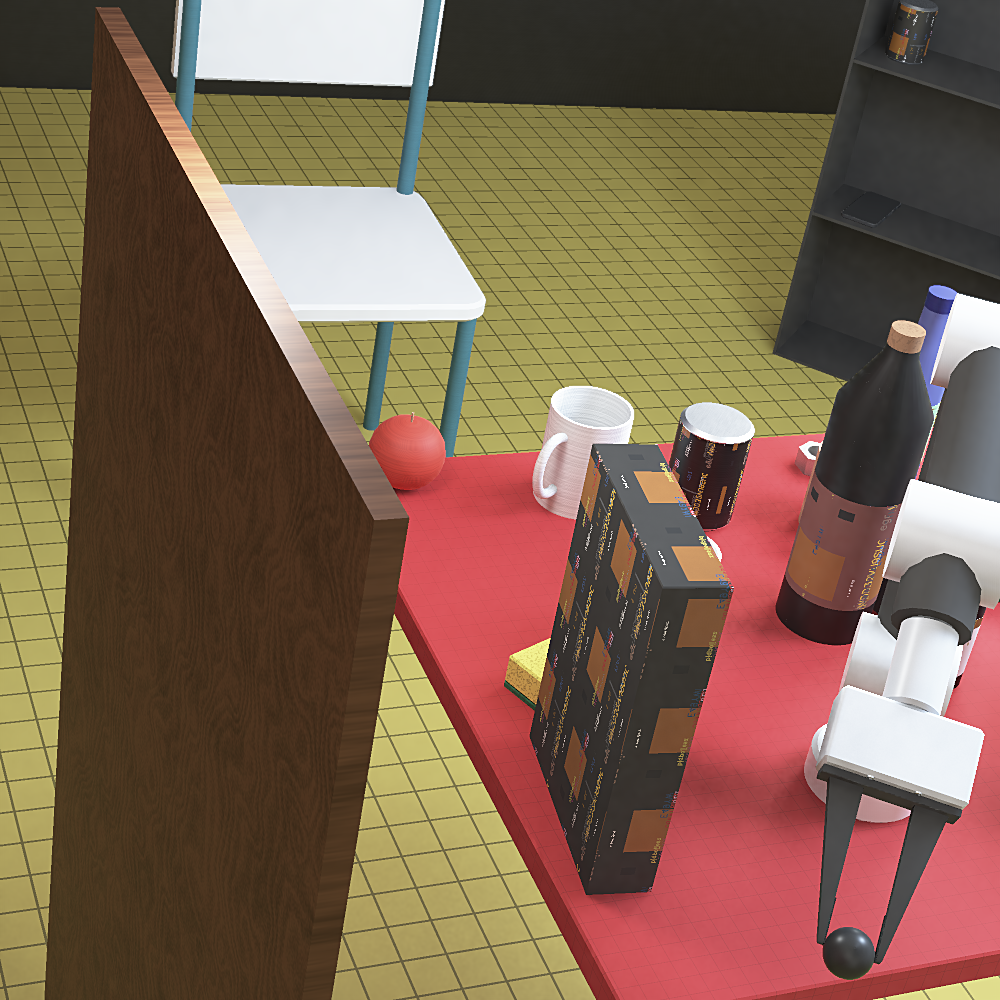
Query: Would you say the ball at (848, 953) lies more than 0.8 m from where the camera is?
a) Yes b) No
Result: a) Yes
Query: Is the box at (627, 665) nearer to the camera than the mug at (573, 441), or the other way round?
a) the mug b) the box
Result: b) the box
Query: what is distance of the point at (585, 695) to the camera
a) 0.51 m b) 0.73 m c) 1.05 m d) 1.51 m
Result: d) 1.51 m
